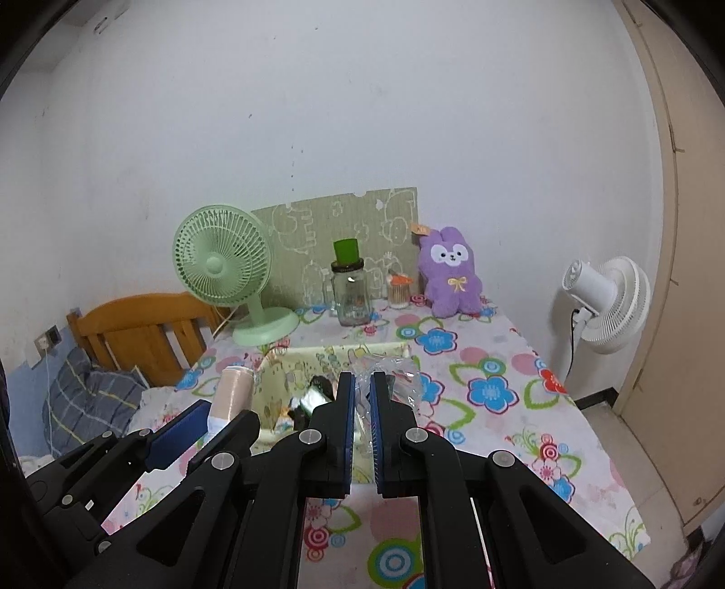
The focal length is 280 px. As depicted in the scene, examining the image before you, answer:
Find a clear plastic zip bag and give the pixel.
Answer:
(405, 383)

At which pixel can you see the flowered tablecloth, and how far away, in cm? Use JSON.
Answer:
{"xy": [490, 389], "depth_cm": 38.1}

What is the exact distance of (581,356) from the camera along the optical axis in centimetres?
85.7

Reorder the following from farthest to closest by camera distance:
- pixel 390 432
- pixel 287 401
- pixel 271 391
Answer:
pixel 287 401 → pixel 271 391 → pixel 390 432

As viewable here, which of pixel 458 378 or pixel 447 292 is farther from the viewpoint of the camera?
pixel 447 292

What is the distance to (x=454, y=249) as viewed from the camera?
0.613 m

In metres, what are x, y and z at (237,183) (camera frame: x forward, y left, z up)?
(0.617, 0.317, 0.328)

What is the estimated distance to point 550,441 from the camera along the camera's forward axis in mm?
268

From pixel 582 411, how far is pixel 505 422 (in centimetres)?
121.0

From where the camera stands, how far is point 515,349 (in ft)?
1.505

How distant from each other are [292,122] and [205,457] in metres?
0.704

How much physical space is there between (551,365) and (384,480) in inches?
42.60

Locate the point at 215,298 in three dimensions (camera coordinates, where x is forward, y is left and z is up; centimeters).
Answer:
(52.1, 29.8, 2.4)

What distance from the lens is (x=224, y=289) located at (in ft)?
1.646

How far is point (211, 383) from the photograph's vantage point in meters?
0.482

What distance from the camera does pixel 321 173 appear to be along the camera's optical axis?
61.5cm

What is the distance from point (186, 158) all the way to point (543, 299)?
1.142 m

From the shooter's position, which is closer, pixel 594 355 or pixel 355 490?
pixel 355 490

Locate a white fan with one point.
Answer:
(602, 303)

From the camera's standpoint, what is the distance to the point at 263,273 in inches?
20.52
